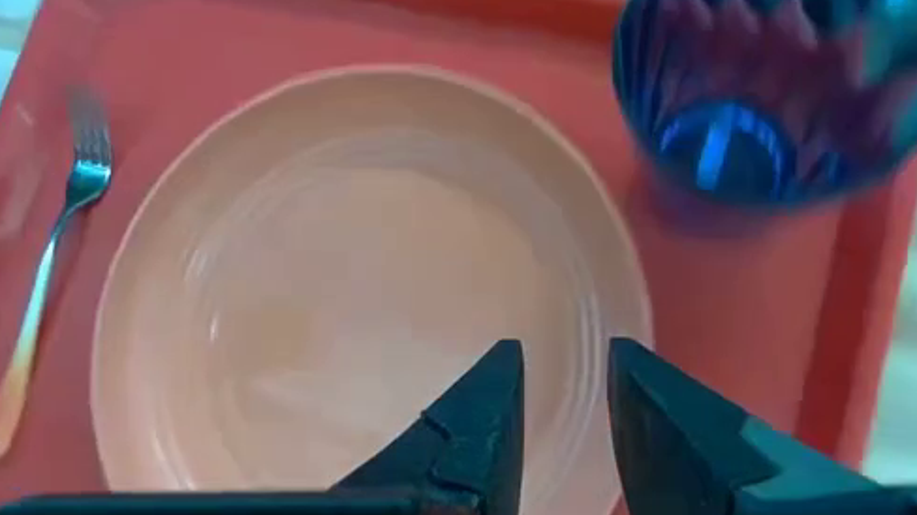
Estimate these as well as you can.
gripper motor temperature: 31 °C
Question for the scene: gripper goes 0.3 m ahead in its facing direction — is the blue ribbed cup at (780, 74) still beyond it?

Nope

What left/right and up/down correction puts the blue ribbed cup at (780, 74) dead ahead of the jaws? [metres] Reply in plain English.

The planar move that aligns the end effector with the blue ribbed cup at (780, 74) is 0.090 m right and 0.041 m up.

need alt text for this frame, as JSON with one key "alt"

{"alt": "Wrist camera view of an empty pale plate, a fork and a blue cup on a red tray, with dark gripper fingers in front"}

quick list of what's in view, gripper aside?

plate, fork, blue cup, red tray

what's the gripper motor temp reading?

The gripper motor is at 31 °C.

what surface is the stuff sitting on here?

It's sitting on a red tray with a raised rim.

